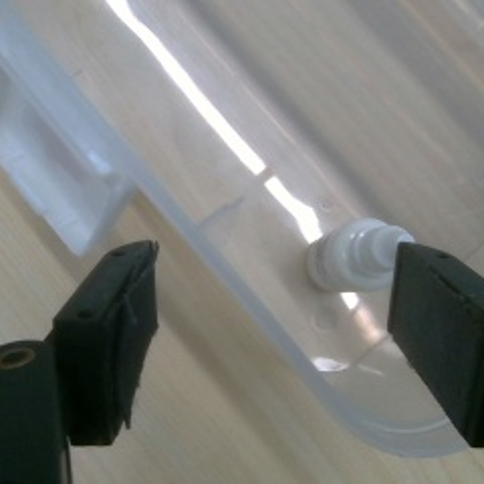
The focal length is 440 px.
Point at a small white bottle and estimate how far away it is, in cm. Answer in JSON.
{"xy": [355, 253], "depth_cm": 17.7}
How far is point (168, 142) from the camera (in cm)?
23.4
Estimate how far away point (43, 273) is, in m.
0.222
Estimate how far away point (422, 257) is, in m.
0.092
